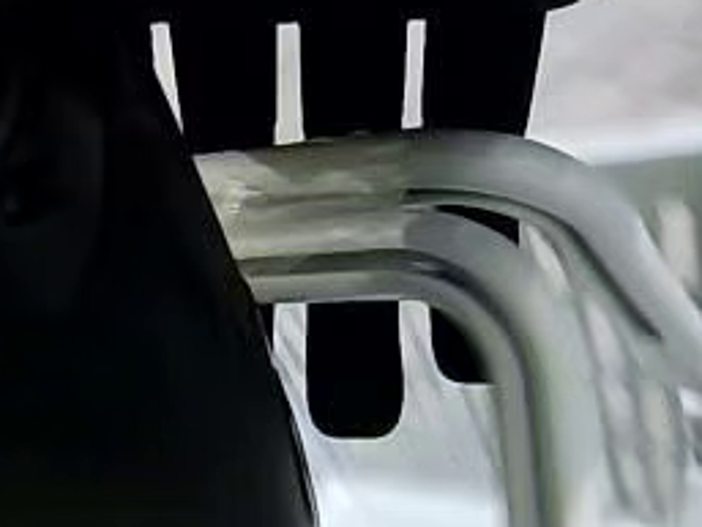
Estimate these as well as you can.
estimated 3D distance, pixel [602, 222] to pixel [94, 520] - 3 in
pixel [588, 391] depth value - 4 in
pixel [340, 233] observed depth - 3 in
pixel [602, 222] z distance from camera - 4 in
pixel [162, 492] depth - 3 in
